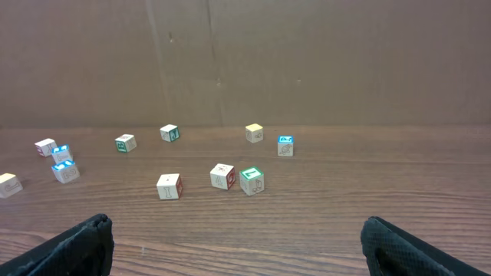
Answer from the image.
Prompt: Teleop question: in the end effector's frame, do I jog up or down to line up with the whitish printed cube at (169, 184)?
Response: In the tool frame, pointing straight at the whitish printed cube at (169, 184) requires the gripper to move down.

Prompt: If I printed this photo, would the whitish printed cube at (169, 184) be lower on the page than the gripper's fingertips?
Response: No.

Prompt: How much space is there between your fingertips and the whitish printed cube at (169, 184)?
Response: The straight-line distance between the gripper tips and the whitish printed cube at (169, 184) is 31.7 centimetres.

